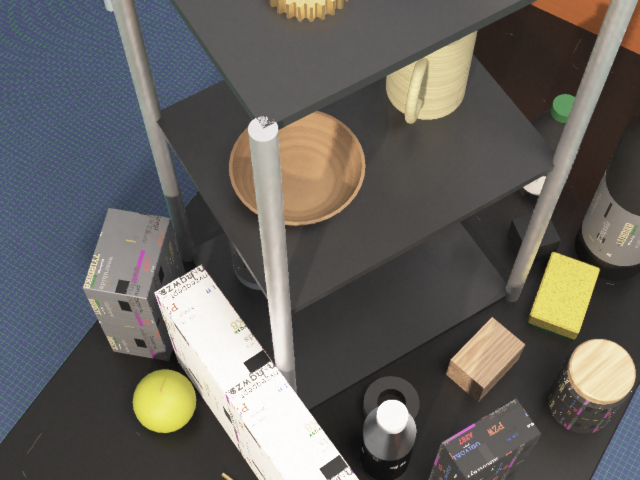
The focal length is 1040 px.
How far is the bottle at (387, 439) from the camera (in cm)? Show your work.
Actual size ≈ 5.1 cm
Edges: (362, 437), (413, 443)
Size in the image = sqrt((413 - 362)^2 + (443 - 437)^2) = 51 px
Depth = focal length * actual size / size in the image = 1040 * 5.1 / 51 = 104.0 cm
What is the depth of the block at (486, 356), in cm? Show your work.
Actual size ≈ 8.2 cm
Edges: (460, 385), (509, 332)
Size in the image = sqrt((509 - 460)^2 + (385 - 332)^2) = 72 px
Depth = focal length * actual size / size in the image = 1040 * 8.2 / 72 = 118.4 cm
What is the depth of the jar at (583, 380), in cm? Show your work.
Actual size ≈ 7.1 cm
Edges: (562, 366), (621, 405)
Size in the image = sqrt((621 - 562)^2 + (405 - 366)^2) = 71 px
Depth = focal length * actual size / size in the image = 1040 * 7.1 / 71 = 104.0 cm
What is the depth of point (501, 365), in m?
1.136
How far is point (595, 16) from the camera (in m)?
1.380
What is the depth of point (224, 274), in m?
1.231
